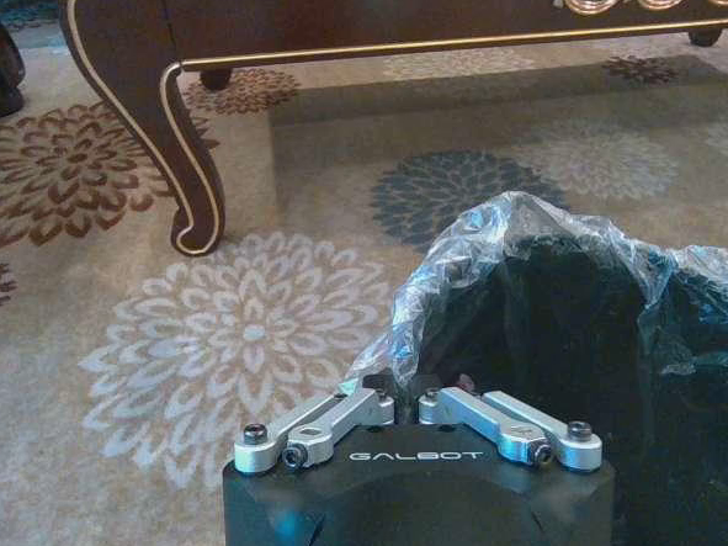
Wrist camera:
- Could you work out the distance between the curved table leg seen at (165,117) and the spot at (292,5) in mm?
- Roughly 227 mm.
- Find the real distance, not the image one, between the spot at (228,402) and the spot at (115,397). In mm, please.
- I get 148 mm.
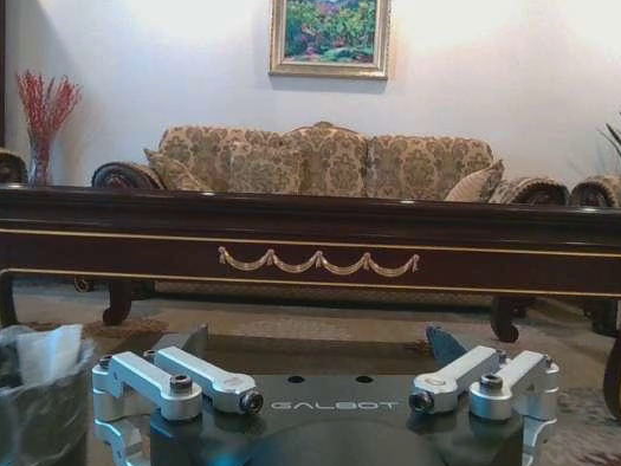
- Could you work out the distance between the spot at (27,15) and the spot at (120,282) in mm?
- Roughly 2408 mm.
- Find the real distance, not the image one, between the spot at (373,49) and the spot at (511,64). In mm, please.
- I get 927 mm.
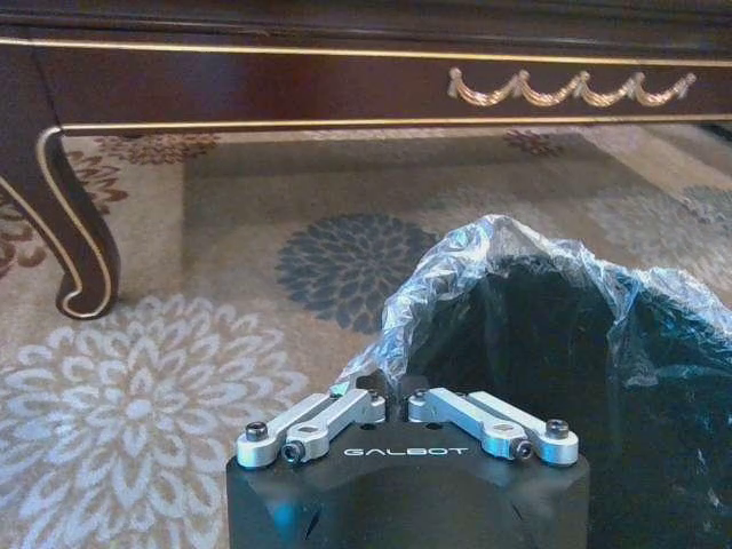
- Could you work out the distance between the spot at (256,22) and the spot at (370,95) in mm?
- Roughly 171 mm.
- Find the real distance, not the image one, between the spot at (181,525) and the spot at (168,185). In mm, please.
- I get 779 mm.
